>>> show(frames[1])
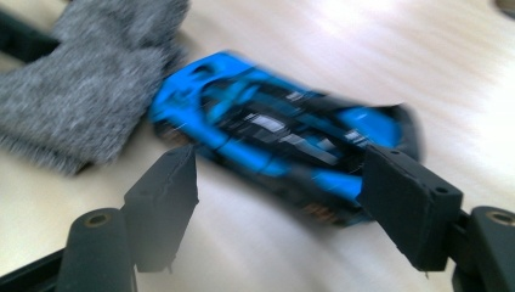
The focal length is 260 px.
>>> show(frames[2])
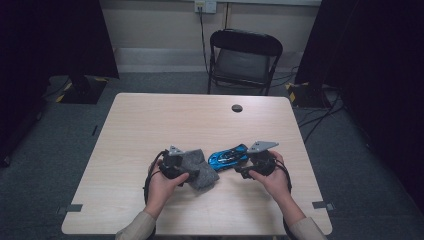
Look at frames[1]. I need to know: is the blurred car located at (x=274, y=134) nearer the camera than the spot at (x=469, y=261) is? no
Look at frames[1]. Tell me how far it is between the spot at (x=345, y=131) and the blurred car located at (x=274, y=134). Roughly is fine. 4 centimeters
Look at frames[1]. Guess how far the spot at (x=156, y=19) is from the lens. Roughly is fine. 17 centimeters
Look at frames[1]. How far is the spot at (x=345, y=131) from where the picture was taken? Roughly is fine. 13 centimeters
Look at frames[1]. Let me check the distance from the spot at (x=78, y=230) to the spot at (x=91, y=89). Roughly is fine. 12 centimeters
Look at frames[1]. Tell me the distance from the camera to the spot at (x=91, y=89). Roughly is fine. 15 centimeters
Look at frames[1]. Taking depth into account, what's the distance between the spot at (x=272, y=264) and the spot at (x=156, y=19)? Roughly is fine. 17 centimeters
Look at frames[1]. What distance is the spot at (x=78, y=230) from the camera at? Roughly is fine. 6 centimeters
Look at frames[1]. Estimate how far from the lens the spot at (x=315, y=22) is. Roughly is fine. 22 centimeters
